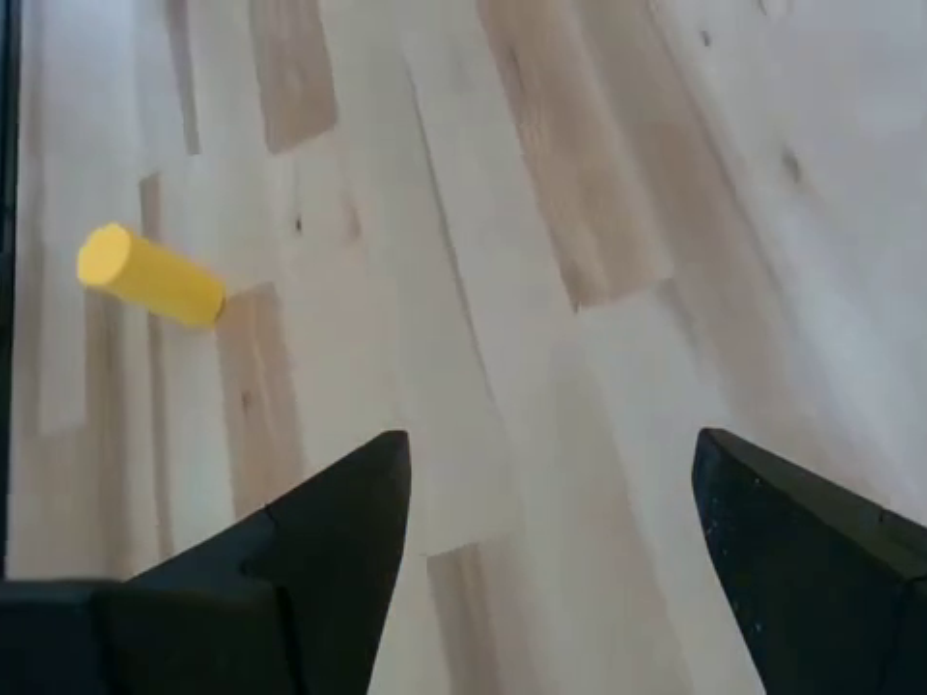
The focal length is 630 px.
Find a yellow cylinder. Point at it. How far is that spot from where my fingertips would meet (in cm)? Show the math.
Where the fingertips would meet: pixel (553, 461), depth: about 10.9 cm
Yellow cylinder: pixel (130, 269), depth: about 27.4 cm
Forward = object depth - fingertip depth = 27.4 - 10.9 = 16.5 cm
Right of the fingertips: about -17.1 cm
Down from the fingertips: about -5.6 cm
Distance = sqrt(forward^2 + right^2 + down^2) = sqrt(16.5^2 + (-17.1)^2 + (-5.6)^2) = 24.4 cm
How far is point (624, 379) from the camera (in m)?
0.25
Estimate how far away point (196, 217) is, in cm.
34.9
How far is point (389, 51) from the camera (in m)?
0.34
